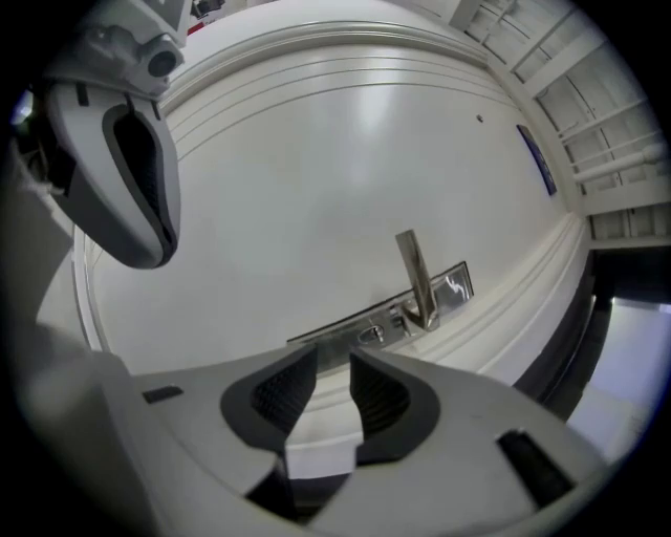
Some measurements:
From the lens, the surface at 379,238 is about 224 mm away.
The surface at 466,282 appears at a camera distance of 219 mm.
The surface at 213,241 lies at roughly 216 mm from the camera.
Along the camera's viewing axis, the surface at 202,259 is 216 mm out.
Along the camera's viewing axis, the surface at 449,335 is 205 mm out.
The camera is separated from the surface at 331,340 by 214 mm.
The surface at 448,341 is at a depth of 201 mm.
